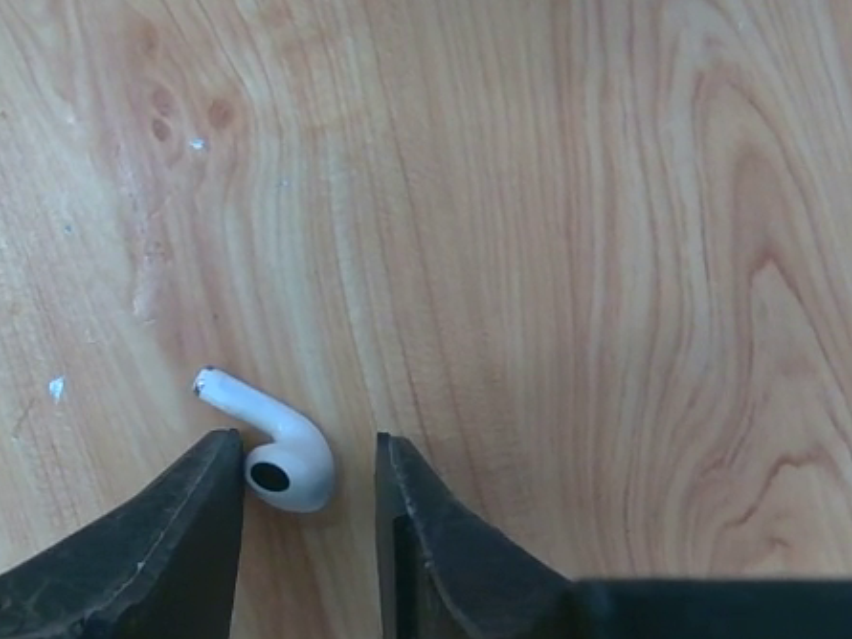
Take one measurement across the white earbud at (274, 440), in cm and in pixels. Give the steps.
Physical span ~ 2.8 cm
Edges: (239, 378), (315, 511)
Span in pixels = sqrt((315 - 239)**2 + (511 - 378)**2) = 153 px
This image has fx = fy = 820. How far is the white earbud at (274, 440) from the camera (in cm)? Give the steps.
Depth = focal length * physical span / span in pixels = 820 * 2.8 / 153 = 15.0 cm
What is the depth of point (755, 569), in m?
0.163
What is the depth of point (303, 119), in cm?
15.3
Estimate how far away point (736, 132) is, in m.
0.161
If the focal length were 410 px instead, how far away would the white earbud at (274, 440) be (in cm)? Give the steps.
Depth = focal length * physical span / span in pixels = 410 * 2.8 / 153 = 7.5 cm
